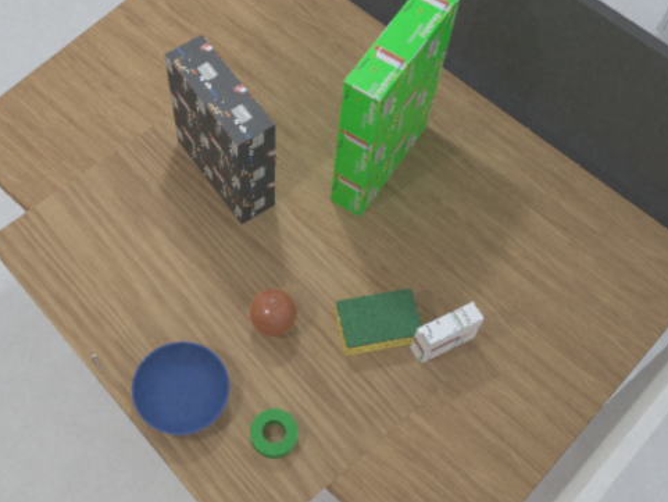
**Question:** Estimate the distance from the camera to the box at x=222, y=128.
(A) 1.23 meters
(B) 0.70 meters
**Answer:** (A)

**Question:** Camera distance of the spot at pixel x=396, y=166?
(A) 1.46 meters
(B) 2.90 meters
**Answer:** (A)

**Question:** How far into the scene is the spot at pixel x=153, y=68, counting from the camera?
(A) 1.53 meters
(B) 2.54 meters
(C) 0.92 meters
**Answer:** (A)

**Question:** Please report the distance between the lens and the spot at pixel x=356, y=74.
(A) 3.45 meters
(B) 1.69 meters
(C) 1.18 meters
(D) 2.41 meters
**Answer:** (C)

